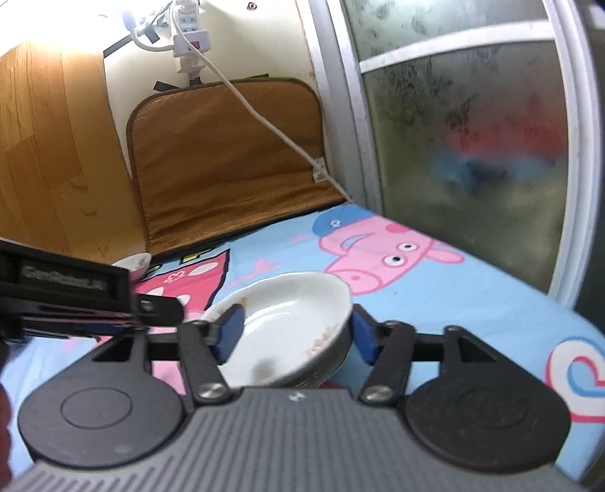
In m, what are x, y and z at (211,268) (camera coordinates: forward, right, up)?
(0.328, -0.099, -0.031)

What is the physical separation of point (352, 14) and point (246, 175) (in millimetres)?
383

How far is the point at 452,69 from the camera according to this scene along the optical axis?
0.28m

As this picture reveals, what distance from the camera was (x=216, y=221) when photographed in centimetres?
48.6

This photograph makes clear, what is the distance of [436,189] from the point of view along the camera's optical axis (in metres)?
0.42

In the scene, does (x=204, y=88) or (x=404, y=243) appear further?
(x=204, y=88)

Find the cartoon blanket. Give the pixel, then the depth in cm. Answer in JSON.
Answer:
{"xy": [472, 303], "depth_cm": 17.9}

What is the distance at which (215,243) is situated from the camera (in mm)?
421

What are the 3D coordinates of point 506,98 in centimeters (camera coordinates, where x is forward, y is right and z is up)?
(23.4, 25.6, 17.4)

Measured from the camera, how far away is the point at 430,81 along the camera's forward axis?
33.3 cm

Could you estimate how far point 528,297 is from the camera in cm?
16.4

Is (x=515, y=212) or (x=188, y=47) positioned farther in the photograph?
(x=188, y=47)

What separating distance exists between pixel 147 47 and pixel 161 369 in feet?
1.49

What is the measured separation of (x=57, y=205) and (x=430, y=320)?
2.012 ft

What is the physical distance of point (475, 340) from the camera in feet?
0.24

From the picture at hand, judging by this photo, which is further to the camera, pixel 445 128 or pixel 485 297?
pixel 445 128

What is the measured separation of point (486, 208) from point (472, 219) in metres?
0.04

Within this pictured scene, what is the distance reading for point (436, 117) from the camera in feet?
1.17
